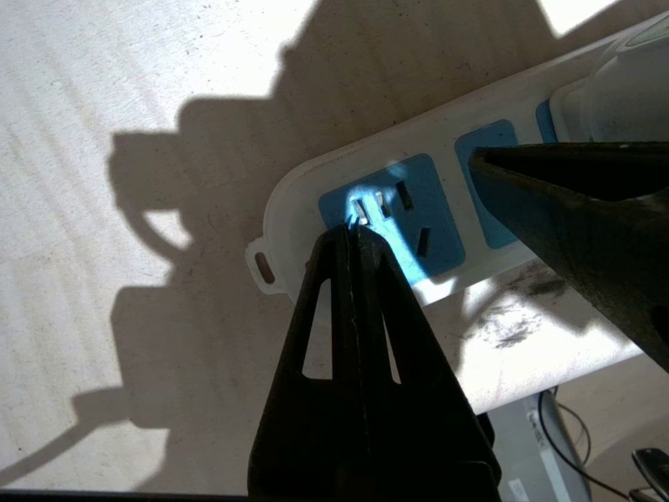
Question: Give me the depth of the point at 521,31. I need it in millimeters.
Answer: Approximately 156 mm.

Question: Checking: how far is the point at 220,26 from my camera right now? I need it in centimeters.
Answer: Looks like 14.4 cm.

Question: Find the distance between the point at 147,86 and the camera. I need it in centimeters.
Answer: Estimated at 14.4 cm.

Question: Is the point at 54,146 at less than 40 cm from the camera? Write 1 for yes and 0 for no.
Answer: 1

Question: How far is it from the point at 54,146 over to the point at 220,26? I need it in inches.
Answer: They're about 2.6 in apart.

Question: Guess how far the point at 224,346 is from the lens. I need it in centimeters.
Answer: Its depth is about 16.3 cm.

